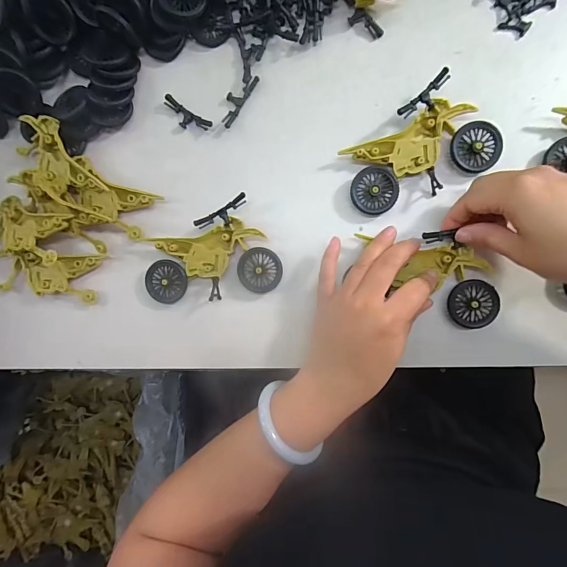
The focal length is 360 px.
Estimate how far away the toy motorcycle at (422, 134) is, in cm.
28.7
